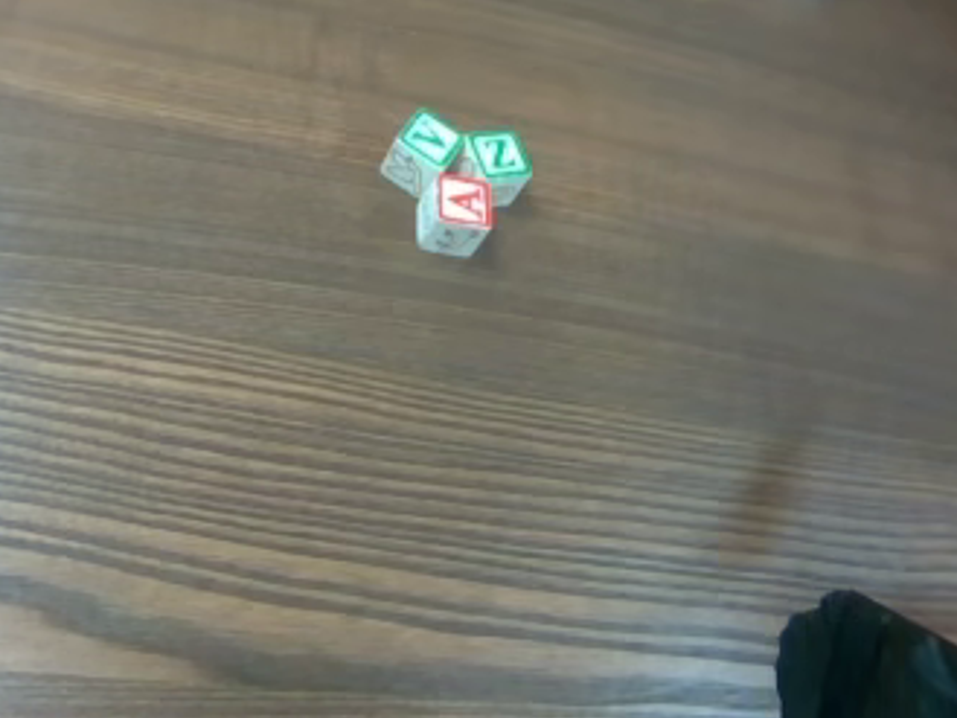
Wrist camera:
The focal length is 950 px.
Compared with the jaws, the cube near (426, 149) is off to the right.
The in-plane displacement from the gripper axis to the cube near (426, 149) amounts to 40 millimeters to the right and 67 millimeters down.
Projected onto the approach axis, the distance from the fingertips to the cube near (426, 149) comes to 409 millimeters.
